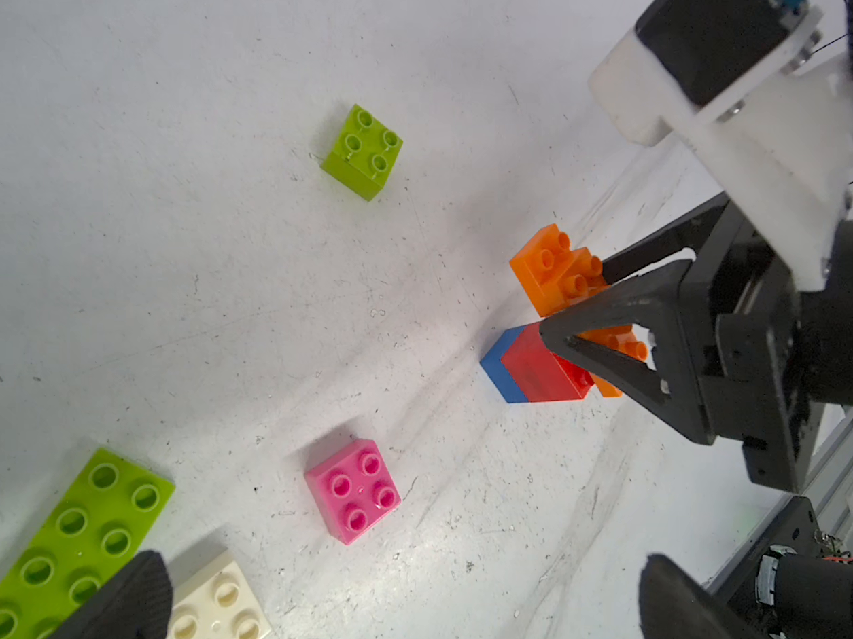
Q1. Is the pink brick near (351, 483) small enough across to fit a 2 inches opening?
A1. Yes.

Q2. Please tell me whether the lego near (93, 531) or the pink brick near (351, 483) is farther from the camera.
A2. pink brick

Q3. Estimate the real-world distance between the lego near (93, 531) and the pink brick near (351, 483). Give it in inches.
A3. 3.8

